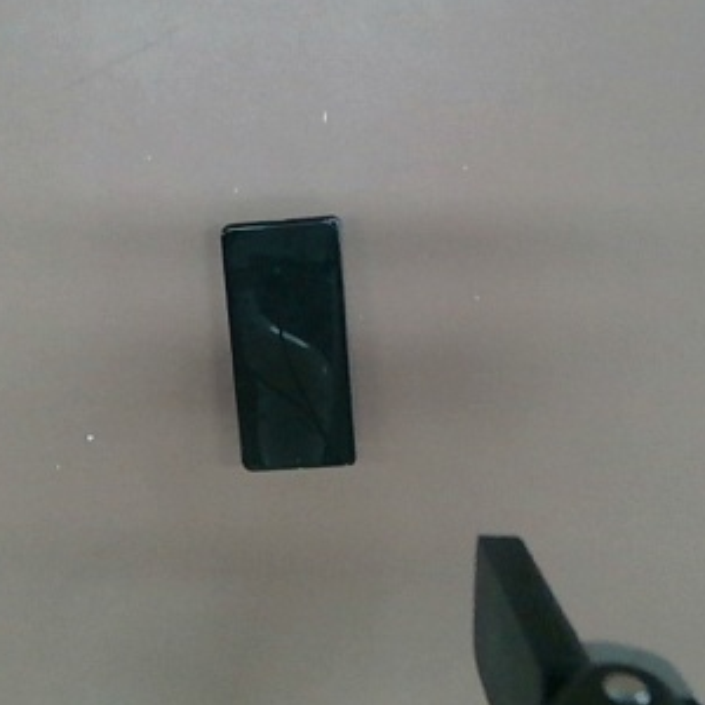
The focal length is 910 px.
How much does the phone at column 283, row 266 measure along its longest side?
153 millimeters

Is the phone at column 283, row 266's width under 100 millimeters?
yep

